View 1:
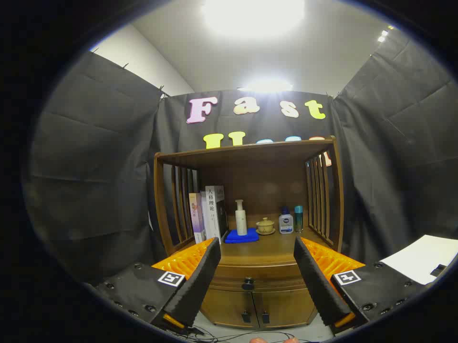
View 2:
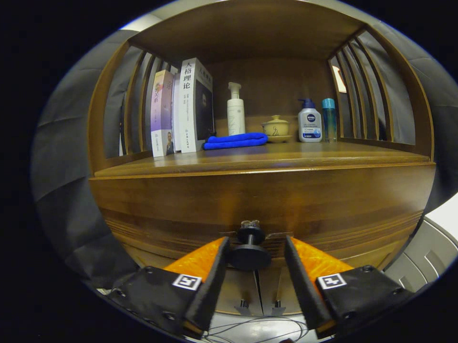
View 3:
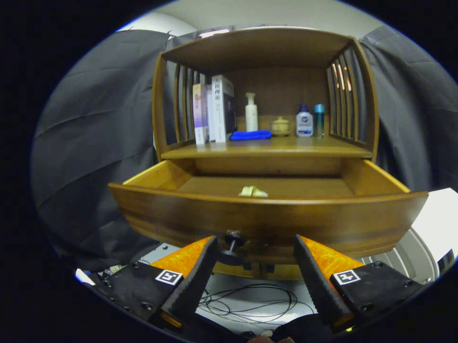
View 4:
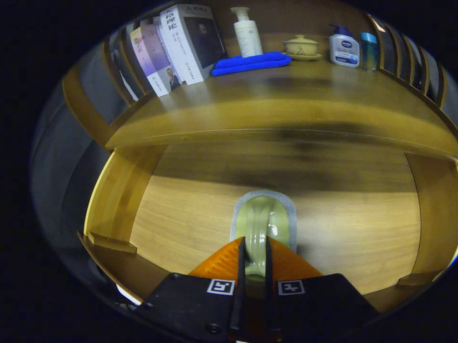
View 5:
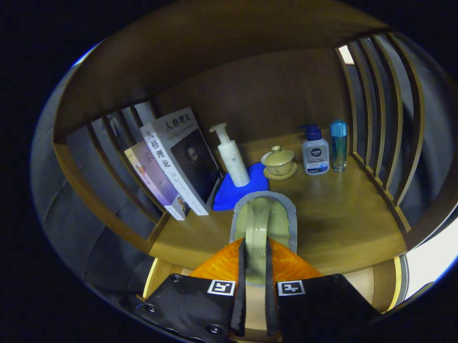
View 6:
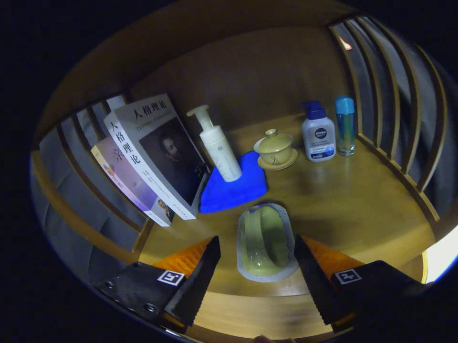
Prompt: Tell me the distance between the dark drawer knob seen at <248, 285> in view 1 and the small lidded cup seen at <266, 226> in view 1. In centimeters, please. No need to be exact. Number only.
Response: 32

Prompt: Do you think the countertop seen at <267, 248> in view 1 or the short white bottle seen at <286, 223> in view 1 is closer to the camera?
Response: countertop

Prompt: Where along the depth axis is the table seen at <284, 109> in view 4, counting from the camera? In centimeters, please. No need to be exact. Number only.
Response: 11

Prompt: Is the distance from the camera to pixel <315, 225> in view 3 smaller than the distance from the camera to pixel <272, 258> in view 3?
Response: yes

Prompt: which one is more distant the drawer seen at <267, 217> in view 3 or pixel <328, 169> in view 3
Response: pixel <328, 169> in view 3

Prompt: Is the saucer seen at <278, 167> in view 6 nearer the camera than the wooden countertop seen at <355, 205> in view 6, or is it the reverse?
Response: wooden countertop

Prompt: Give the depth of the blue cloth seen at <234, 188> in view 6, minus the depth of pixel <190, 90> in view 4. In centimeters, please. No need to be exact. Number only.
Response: 7

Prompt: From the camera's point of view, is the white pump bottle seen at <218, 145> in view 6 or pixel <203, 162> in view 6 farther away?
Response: pixel <203, 162> in view 6

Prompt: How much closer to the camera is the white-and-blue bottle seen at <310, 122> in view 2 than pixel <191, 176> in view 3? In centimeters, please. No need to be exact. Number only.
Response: 16

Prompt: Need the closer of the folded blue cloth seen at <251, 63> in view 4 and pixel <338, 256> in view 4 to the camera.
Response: pixel <338, 256> in view 4

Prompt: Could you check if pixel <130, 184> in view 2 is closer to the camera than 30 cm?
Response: yes

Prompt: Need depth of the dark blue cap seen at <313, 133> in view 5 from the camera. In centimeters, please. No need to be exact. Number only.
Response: 28

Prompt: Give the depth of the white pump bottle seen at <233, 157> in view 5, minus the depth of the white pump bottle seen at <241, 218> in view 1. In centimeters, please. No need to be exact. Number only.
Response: -28

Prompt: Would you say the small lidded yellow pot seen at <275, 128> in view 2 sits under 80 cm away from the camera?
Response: yes

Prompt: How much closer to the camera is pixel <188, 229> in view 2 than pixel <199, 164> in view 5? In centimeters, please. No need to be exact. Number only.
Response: 21

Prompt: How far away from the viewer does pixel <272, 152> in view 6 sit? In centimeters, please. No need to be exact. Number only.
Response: 27

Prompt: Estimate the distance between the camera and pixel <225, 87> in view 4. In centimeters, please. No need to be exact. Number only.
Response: 18

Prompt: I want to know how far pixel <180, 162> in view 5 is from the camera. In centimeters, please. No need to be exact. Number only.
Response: 31

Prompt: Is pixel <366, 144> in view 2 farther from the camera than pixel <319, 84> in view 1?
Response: no

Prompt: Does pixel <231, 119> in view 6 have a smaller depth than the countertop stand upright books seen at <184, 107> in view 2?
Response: no

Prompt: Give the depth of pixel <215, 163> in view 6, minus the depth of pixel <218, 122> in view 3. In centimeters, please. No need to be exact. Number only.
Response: -18

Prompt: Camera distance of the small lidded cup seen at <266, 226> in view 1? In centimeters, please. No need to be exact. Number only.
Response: 60

